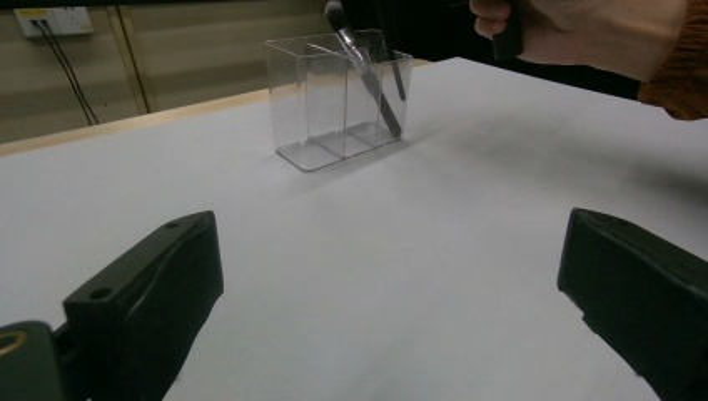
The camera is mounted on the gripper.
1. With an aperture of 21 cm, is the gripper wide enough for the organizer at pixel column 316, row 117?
yes
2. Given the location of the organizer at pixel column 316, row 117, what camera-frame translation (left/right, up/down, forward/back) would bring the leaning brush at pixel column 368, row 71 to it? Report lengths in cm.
left by 4.3, down by 4.3, back by 1.1
